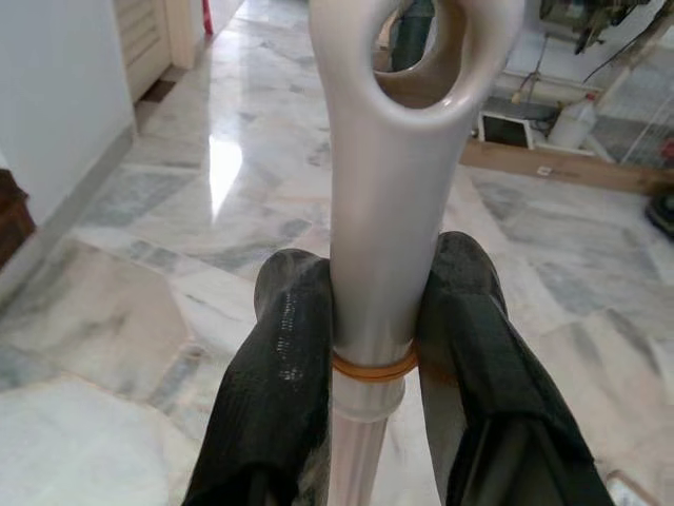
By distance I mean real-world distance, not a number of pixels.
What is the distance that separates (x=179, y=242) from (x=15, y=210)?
348mm

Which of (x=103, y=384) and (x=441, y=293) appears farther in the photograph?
(x=103, y=384)

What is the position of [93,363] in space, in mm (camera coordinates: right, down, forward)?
(-495, 222, 857)

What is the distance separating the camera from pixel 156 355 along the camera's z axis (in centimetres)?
88.5

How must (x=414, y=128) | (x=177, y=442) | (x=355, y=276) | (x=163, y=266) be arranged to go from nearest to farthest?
1. (x=414, y=128)
2. (x=355, y=276)
3. (x=177, y=442)
4. (x=163, y=266)

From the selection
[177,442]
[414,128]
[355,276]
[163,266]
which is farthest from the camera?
[163,266]

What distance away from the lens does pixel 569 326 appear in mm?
1139

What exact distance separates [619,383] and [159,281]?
1.130 m

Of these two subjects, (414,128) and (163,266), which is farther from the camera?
(163,266)

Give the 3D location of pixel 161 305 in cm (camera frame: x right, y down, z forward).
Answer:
(-40.3, 11.9, 96.7)

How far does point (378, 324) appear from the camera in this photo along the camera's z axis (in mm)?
87

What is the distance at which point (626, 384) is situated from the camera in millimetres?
1032

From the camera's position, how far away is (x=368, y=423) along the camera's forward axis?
0.113 metres

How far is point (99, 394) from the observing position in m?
0.821

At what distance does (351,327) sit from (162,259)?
106.7 centimetres

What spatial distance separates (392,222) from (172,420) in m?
0.867

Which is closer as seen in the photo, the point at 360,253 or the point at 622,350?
the point at 360,253

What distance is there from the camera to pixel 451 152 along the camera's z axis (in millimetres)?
66

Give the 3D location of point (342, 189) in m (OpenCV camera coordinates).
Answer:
(0.000, -0.011, 0.072)

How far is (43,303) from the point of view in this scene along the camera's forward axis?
3.046 feet

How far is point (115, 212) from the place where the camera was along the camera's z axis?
45.53 inches

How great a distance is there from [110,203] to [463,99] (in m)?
1.296

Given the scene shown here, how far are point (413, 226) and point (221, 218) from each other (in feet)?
3.895
